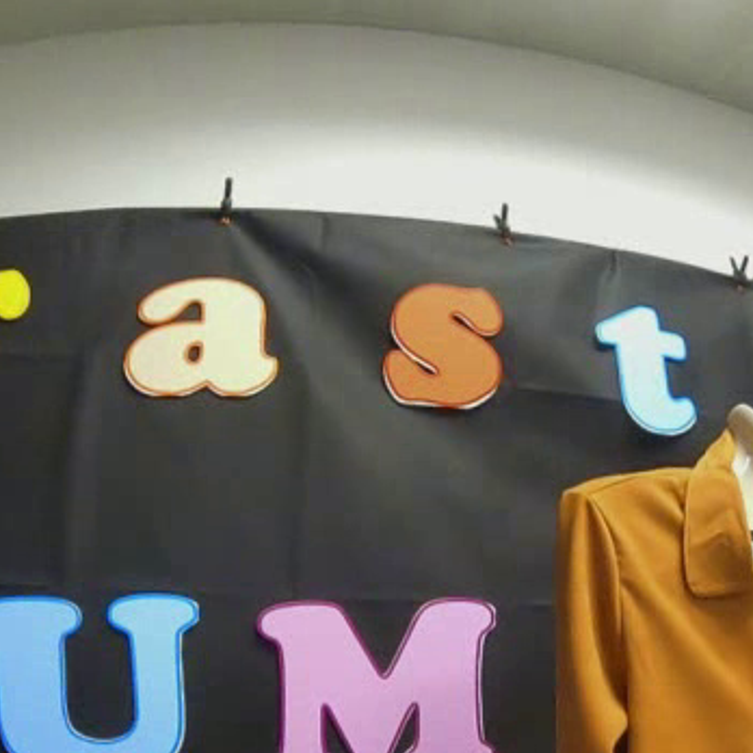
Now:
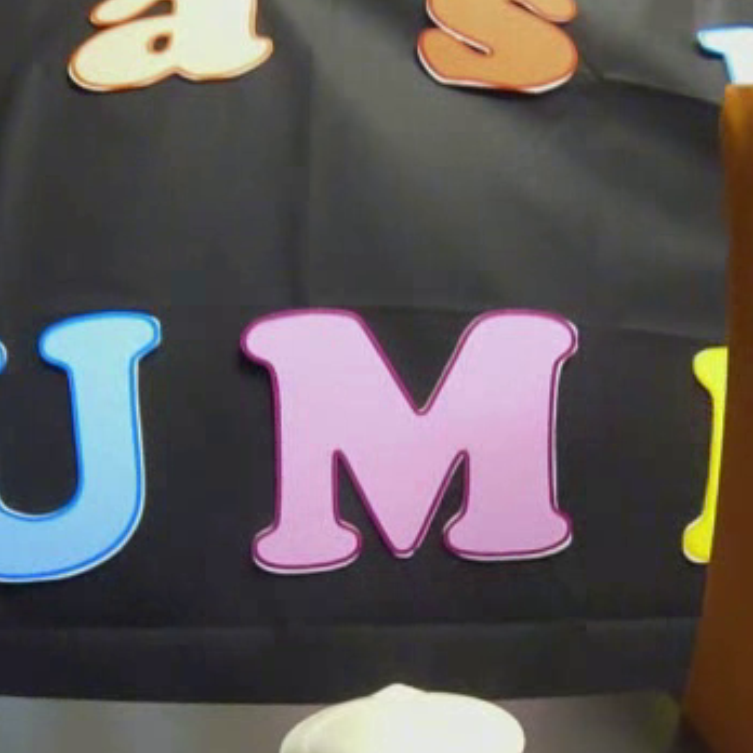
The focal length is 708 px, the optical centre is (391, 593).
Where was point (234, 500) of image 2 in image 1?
[250, 739]
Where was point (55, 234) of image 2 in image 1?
[117, 520]
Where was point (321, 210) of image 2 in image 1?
[312, 512]
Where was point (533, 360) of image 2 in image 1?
[464, 634]
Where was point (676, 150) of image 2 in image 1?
[568, 448]
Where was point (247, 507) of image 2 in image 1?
[259, 743]
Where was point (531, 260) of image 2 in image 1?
[462, 554]
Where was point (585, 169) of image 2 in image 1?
[500, 473]
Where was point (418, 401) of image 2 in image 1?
[383, 668]
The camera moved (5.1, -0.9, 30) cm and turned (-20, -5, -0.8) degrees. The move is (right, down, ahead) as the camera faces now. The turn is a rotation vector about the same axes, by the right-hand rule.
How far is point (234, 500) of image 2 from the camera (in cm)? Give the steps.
Same point in image 1: (250, 739)
Lens distortion: too large to triangulate
Depth by eye ≈ 75.5 cm
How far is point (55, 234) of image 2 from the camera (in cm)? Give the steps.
Same point in image 1: (117, 520)
Lens distortion: too large to triangulate
Depth by eye ≈ 61.3 cm
